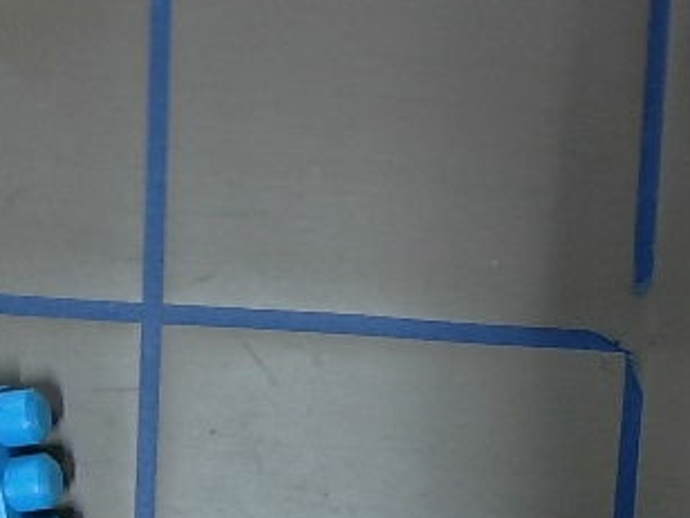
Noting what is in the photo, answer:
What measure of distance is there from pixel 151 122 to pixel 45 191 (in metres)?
0.062

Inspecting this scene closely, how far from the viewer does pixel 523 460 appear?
51.1 cm

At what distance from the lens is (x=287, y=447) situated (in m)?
0.522

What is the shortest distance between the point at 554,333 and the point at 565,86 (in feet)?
0.396

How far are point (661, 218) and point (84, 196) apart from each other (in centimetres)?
28.4

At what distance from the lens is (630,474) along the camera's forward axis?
50.6cm

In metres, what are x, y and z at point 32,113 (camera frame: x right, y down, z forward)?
(-0.150, -0.070, 0.528)

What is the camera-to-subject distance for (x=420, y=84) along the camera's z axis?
1.672 feet

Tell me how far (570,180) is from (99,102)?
0.232 m

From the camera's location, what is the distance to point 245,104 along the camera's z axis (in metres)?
0.518

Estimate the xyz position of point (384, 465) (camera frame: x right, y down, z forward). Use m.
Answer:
(0.020, 0.104, 0.518)

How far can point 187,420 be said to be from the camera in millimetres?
527

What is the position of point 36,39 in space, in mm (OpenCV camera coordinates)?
(-147, -105, 526)

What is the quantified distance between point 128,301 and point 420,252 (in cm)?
14.6

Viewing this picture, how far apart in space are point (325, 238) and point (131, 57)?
0.419 ft

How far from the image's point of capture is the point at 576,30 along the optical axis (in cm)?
50.2

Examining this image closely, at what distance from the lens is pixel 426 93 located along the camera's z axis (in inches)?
20.06

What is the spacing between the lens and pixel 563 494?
0.510 metres
